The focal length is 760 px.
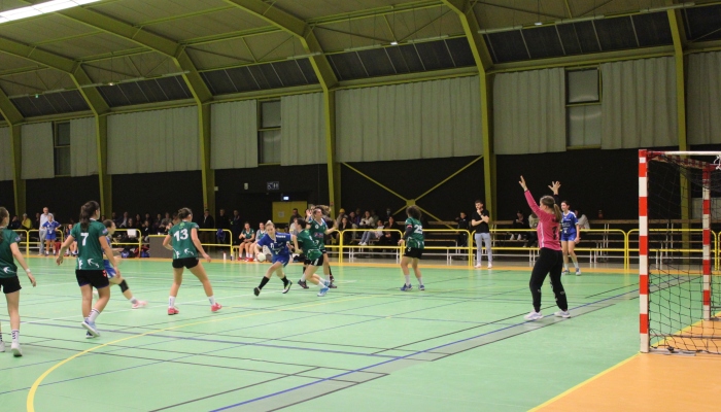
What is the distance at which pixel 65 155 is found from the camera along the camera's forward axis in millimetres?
43125

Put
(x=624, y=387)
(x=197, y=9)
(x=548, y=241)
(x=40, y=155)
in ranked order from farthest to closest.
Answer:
1. (x=40, y=155)
2. (x=197, y=9)
3. (x=548, y=241)
4. (x=624, y=387)

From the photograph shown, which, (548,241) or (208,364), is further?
(548,241)

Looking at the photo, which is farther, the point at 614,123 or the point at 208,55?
the point at 208,55

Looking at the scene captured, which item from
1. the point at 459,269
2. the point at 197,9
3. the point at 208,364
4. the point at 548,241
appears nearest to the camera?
the point at 208,364

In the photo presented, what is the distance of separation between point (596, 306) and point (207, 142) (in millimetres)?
26815

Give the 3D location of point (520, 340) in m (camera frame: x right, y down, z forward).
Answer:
(2.22, 1.86, 10.49)

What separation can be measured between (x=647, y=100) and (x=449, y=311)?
1817 centimetres

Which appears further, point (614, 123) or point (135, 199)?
point (135, 199)

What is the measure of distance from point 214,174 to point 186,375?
30545 millimetres

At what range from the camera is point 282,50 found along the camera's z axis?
111 feet

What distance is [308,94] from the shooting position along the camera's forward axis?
115ft

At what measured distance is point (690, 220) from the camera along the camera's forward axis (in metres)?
24.6

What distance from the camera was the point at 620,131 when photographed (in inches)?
1139

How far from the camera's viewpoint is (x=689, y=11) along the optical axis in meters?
26.4

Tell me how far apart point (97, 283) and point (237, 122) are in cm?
2691

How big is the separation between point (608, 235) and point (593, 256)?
2.79 m

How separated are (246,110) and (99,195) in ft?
35.0

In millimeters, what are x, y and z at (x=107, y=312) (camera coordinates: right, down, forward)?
(-4743, 1999, 14227)

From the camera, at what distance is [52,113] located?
4322 centimetres

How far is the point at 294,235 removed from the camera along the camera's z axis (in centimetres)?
1702

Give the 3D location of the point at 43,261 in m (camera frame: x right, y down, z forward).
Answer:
(-13.43, 2.34, 32.16)

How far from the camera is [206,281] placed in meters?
14.0
